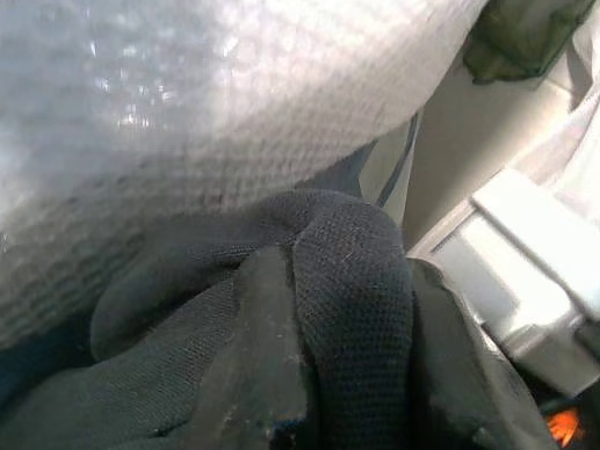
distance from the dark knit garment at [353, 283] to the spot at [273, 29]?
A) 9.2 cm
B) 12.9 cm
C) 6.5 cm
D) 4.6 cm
A

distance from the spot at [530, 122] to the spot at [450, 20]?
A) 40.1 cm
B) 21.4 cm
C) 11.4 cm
B

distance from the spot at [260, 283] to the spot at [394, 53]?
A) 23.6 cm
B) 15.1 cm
B

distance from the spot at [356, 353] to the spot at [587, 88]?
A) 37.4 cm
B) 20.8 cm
A

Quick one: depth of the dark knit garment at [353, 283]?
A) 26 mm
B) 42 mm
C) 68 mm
C

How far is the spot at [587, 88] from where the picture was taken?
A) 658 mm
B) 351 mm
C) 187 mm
B

